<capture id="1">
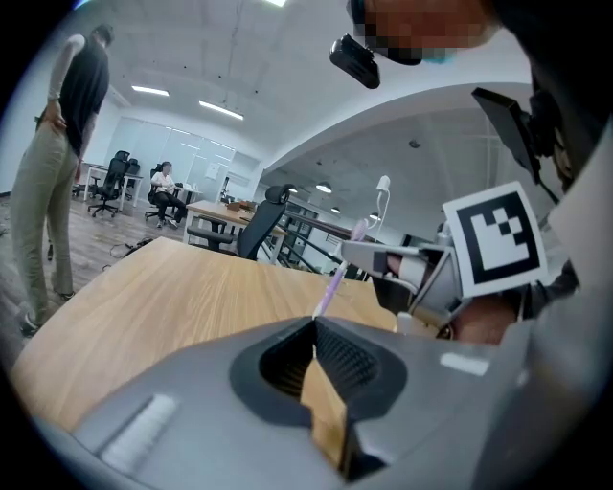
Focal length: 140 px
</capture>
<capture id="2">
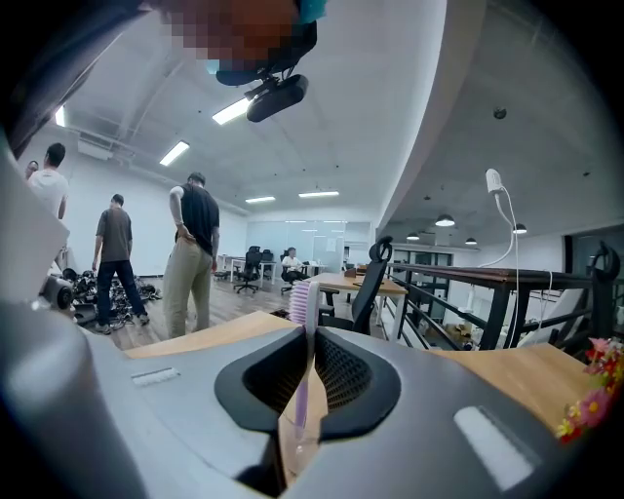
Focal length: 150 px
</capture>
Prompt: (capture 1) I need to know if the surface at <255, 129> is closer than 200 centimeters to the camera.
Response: no

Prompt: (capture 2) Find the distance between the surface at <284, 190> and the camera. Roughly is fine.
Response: 555 centimeters

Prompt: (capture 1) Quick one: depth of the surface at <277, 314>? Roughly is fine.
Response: 29 centimeters

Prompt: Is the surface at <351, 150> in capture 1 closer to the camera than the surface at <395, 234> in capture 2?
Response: yes

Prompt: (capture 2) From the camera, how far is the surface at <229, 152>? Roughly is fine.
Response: 313 centimeters

